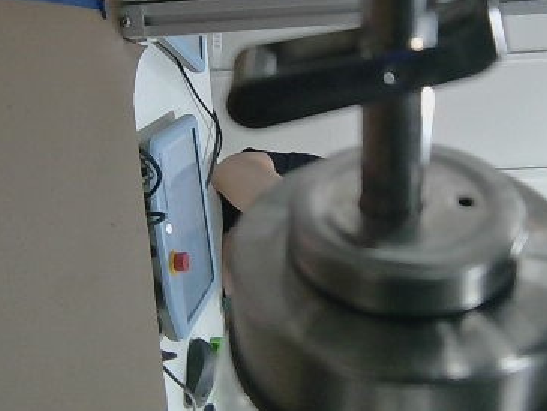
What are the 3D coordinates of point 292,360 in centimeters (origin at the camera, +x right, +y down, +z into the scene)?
(0.4, 3.4, 15.8)

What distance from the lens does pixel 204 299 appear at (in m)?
1.122

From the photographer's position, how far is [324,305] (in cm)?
16.1

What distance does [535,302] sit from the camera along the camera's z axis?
0.157 m

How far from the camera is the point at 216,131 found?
1354 millimetres

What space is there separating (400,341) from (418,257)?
0.73 inches

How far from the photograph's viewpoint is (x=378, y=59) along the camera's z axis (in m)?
0.158

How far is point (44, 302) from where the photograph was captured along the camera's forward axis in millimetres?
493

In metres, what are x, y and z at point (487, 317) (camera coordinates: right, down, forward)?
(0.048, 0.025, 0.154)

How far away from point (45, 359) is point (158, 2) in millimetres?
309

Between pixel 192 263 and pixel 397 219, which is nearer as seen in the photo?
pixel 397 219

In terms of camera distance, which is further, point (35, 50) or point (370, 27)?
point (35, 50)

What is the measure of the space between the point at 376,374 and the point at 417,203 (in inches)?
1.67

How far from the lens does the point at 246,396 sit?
0.173 meters

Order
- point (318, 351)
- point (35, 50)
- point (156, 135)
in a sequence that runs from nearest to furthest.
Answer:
point (318, 351), point (35, 50), point (156, 135)

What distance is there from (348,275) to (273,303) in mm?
20

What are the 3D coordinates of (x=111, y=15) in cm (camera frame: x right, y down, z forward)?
(-14.0, -16.5, 60.4)

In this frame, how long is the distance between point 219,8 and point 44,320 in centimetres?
29.2

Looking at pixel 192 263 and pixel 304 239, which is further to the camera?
pixel 192 263

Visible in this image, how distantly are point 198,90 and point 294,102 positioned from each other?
1.103 metres

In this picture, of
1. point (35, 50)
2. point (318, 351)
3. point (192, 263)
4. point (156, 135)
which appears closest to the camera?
point (318, 351)

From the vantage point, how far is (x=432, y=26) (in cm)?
15.5

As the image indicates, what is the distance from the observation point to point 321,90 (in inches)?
6.64
